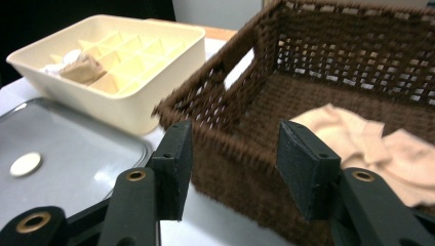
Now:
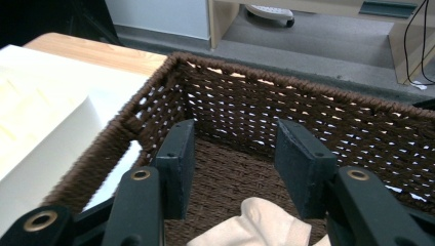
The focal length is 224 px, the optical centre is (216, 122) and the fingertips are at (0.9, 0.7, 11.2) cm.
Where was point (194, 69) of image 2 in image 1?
[292, 8]
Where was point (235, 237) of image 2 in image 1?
[322, 119]
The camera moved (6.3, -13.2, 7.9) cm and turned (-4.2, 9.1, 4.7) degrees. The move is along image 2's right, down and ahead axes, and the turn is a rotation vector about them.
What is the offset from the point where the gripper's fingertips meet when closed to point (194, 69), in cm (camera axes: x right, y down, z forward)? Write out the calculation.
Match in image 1: (292, 8)
Lens distortion: small
Without the rotation = (292, 8) rotated by (4.2, -9.1, -4.7) degrees = (246, -13)
Parallax in y = -13 - 69 = -82 px
Pixels from centre = -13 - 122 = -135 px
Depth = (focal length * move down - pixels from centre * move ahead) / parallax = (224 * (-13.2) - (-135) * 7.9) / (-82) = (-2956.8 - (-1066.5)) / (-82) = -1890.3 / (-82) = 23.1 cm
Right of the camera = (x - centre x) * depth / focal length = (194 - 216) * 23.1 / 224 = -2.3 cm
Down from the camera = (y - centre y) * depth / focal length = (69 - 122) * 23.1 / 224 = -5.5 cm
Offset = (right, down, depth) - fingertips = (-2.3, -5.5, 23.1) - (0.9, 0.7, 11.2) = (-3.2, -6.2, 11.9) cm
Is that point where the fingertips would close? no
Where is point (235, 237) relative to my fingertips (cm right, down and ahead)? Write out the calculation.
Match in image 1: (322, 119)
Lens distortion: small
Without the rotation = (322, 119) rotated by (4.2, -9.1, -4.7) degrees = (280, 96)
Parallax in y = 96 - 237 = -141 px
Pixels from centre = 96 - 122 = -26 px
Depth = (focal length * move down - pixels from centre * move ahead) / parallax = (224 * (-13.2) - (-26) * 7.9) / (-141) = (-2956.8 - (-205.4)) / (-141) = -2751.4 / (-141) = 19.5 cm
Right of the camera = (x - centre x) * depth / focal length = (235 - 216) * 19.5 / 224 = 1.7 cm
Down from the camera = (y - centre y) * depth / focal length = (237 - 122) * 19.5 / 224 = 10.0 cm
Offset = (right, down, depth) - fingertips = (1.7, 10.0, 19.5) - (0.9, 0.7, 11.2) = (0.8, 9.3, 8.3) cm
Is that point where the fingertips would close? no
